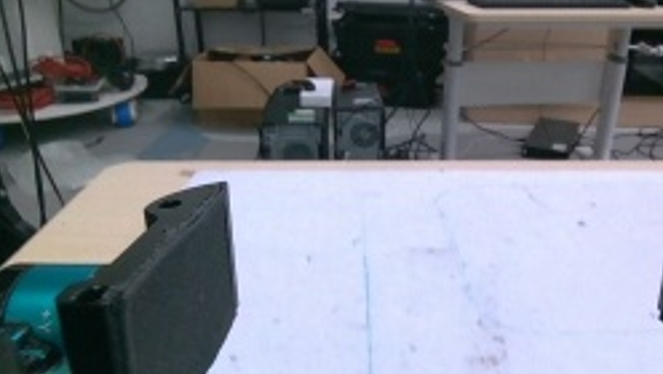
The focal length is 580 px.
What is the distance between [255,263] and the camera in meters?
0.344

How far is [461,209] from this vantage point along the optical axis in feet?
1.301

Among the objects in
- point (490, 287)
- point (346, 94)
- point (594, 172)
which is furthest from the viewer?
point (346, 94)

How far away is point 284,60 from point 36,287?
2666mm

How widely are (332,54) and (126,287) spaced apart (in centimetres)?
296.8

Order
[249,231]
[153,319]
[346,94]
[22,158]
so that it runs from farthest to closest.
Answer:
[22,158] > [346,94] > [249,231] > [153,319]

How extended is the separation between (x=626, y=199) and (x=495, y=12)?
112.9cm

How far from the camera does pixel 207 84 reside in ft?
8.438

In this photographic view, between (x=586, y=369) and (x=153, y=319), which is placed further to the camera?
(x=586, y=369)

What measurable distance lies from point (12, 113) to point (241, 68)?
0.907 metres

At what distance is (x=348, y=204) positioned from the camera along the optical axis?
0.409 metres

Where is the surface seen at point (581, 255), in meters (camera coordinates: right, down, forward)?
(0.150, 0.041, 0.334)

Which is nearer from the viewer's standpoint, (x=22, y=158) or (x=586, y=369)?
(x=586, y=369)

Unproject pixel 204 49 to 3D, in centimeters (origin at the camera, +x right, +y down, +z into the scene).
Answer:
(-67.0, -74.0, 321.4)

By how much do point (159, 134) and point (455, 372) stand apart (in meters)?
2.480

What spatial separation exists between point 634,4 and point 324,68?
4.732 feet

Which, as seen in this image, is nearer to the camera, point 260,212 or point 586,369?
point 586,369

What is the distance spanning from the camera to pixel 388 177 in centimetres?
45.3

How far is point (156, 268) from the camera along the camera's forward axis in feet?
0.253

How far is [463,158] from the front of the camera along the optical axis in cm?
228.3

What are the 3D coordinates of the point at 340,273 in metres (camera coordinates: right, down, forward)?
(0.006, 0.049, 0.327)

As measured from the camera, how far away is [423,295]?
12.01 inches

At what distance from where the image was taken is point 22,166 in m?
2.255
